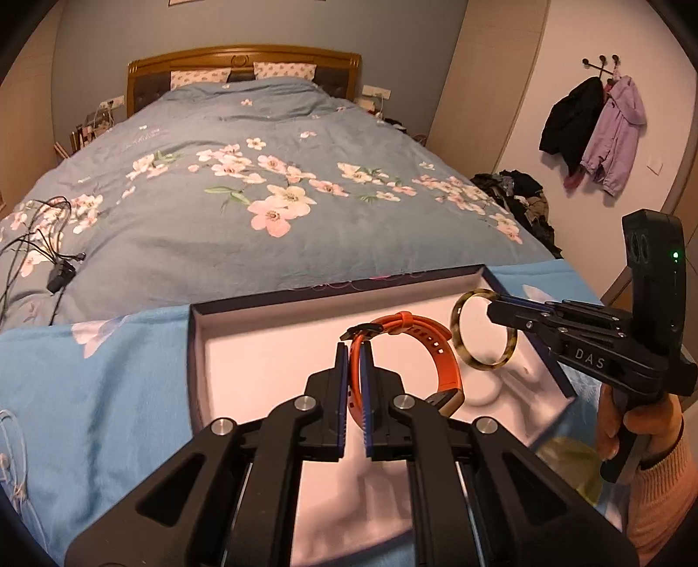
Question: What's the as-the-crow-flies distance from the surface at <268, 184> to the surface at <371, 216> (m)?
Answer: 0.204 metres.

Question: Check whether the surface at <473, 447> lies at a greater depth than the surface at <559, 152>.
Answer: No.

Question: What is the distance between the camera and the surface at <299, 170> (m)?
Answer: 0.628 metres.

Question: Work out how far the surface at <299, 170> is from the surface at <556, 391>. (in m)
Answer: 0.674 metres.

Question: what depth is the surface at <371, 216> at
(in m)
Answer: 0.499 metres.

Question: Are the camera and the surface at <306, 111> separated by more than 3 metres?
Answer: No.

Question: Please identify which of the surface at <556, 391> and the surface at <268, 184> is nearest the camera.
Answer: The surface at <556, 391>.

